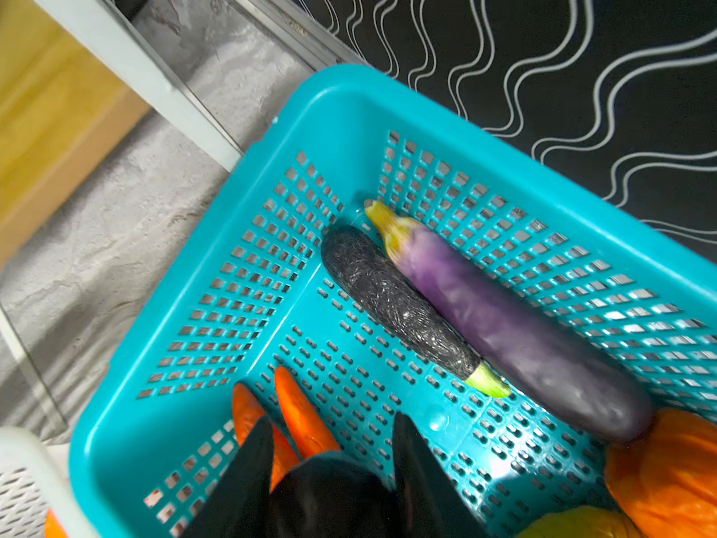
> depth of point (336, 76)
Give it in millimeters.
~154 mm
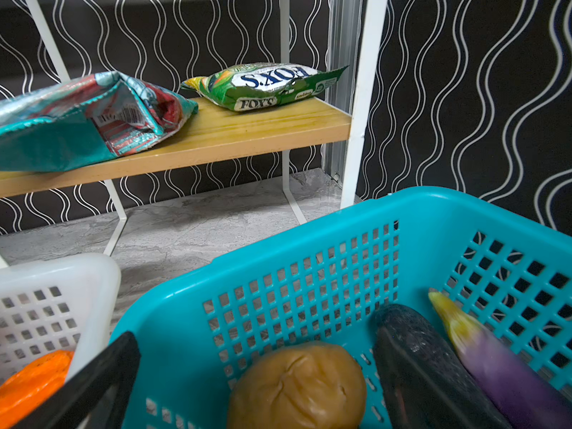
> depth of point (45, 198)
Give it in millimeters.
~386 mm
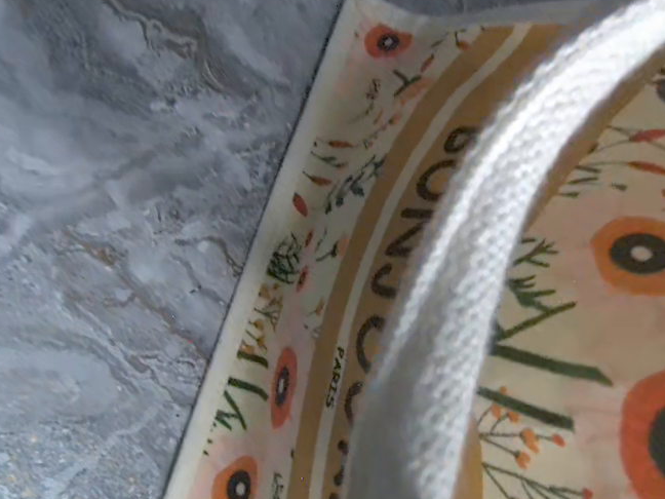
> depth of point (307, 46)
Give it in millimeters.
~367 mm
